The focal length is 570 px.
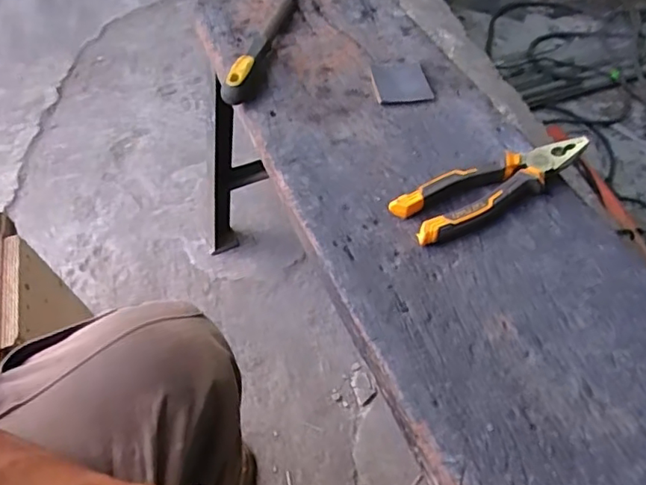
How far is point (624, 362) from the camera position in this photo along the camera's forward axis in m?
0.424

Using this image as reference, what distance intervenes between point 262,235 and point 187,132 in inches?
13.07

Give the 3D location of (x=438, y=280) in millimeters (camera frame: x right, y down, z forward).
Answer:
(96, 32, 476)

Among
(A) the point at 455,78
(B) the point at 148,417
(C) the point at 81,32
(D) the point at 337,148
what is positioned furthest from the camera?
(C) the point at 81,32

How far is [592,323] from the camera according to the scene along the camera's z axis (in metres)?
0.443

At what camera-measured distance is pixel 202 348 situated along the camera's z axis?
1.217 feet

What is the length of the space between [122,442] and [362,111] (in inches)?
15.67

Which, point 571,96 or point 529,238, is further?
point 571,96

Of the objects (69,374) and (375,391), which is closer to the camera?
(69,374)

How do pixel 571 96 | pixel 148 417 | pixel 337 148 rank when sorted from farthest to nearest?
pixel 571 96, pixel 337 148, pixel 148 417

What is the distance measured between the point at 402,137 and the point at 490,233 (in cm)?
14.5

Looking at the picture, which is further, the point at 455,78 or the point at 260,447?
the point at 260,447

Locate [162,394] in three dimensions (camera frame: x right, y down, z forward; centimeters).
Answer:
(-9.8, 9.3, 35.1)

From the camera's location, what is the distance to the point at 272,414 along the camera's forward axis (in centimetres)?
82.4

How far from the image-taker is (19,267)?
0.638 meters

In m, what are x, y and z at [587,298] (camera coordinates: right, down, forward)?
(0.211, 0.045, 0.457)

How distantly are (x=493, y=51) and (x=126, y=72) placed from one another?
1.104 metres

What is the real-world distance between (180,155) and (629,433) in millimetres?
955

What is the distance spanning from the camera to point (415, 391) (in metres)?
0.413

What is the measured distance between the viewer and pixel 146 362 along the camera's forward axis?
0.355m

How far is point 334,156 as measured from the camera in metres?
0.560

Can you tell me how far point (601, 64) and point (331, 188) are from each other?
5.041 feet

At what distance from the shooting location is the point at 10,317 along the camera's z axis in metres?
0.601
